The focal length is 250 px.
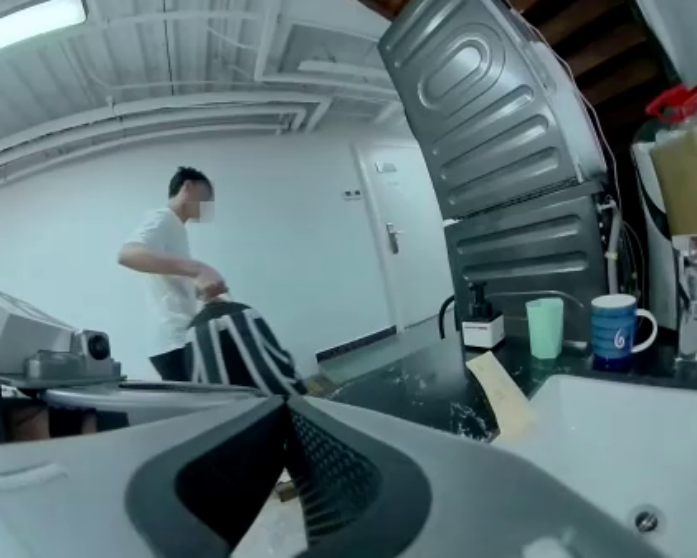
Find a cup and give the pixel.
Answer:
(542, 326)

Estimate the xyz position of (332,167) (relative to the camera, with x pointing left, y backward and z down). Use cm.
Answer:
(12.7, -236.0, -110.5)

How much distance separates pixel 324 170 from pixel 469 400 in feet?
7.711

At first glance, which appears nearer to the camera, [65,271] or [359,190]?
[65,271]

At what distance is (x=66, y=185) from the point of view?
3.774 ft

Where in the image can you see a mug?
[616, 326]

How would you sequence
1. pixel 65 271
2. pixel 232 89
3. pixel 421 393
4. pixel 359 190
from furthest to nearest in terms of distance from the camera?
1. pixel 359 190
2. pixel 232 89
3. pixel 65 271
4. pixel 421 393

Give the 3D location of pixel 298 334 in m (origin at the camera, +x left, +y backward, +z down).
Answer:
(0.416, -2.051, 0.472)

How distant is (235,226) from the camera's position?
186.2 cm

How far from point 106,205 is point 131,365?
51.57 inches

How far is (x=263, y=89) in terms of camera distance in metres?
1.647

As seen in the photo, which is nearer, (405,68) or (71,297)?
(405,68)

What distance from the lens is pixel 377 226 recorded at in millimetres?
2523

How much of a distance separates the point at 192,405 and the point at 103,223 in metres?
2.247

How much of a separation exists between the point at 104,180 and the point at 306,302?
2024 mm

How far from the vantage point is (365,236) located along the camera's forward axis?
245.6 cm

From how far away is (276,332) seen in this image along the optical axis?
196.3cm

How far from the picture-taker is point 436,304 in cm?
282.9

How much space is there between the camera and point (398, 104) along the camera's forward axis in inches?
92.34
